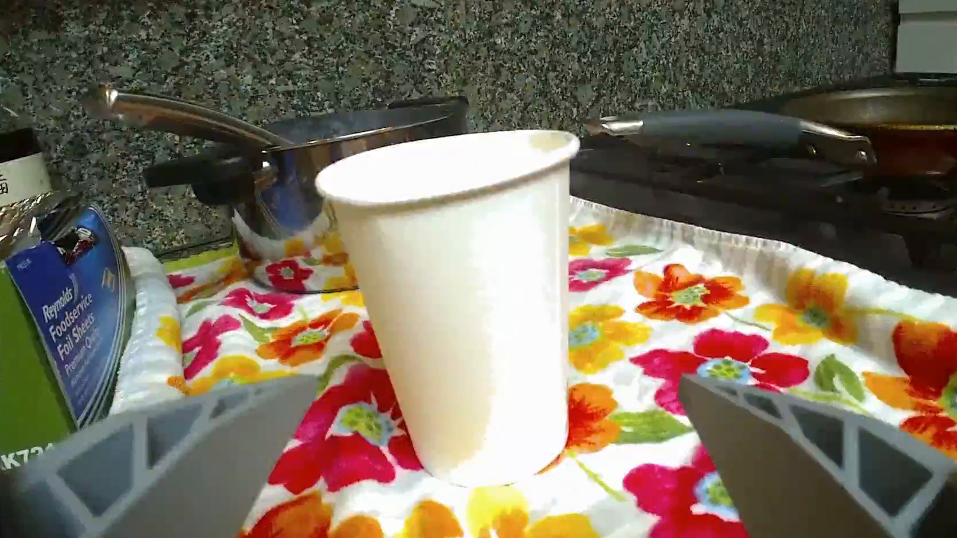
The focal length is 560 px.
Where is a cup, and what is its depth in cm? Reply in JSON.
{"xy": [452, 224], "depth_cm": 14.3}
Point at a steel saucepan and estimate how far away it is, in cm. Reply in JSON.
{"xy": [289, 244], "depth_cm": 37.2}
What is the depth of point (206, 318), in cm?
34.0
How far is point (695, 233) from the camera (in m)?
0.355
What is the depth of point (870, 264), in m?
0.293
